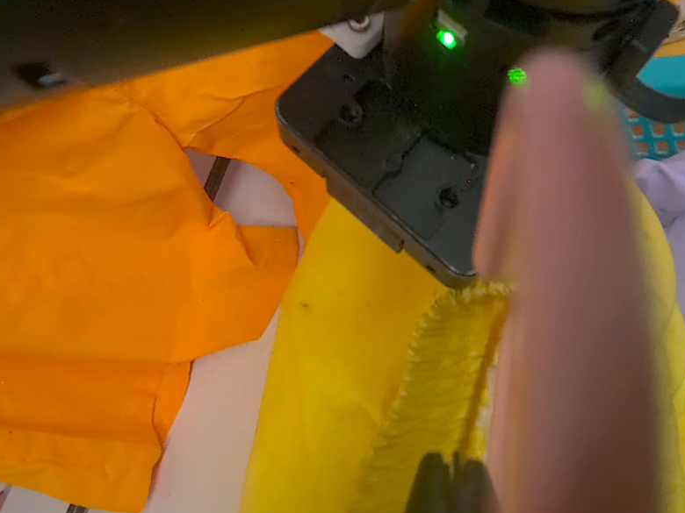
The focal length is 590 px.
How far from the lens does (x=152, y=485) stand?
0.55 metres

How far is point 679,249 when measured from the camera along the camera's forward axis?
252 mm

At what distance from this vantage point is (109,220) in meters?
0.47

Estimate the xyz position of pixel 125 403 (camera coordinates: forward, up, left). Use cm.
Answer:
(53.2, -10.4, 16.6)

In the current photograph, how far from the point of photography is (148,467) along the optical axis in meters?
0.52

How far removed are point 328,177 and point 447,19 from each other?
2.04 inches

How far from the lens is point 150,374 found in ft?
1.75

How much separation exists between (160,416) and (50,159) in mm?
235

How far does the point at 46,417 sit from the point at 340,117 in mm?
425

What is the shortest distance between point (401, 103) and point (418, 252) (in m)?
0.04

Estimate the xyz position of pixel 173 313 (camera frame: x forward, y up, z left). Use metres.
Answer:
(0.517, -0.038, 0.129)

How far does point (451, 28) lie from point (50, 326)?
414 millimetres

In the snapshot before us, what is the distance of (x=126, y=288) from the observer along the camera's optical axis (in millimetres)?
490

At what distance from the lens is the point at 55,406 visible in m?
0.49

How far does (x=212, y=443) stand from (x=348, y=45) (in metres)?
0.43

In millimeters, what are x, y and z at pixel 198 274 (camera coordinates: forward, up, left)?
(522, -9, 113)

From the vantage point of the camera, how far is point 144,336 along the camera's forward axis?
1.653ft

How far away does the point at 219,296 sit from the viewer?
1.693 feet
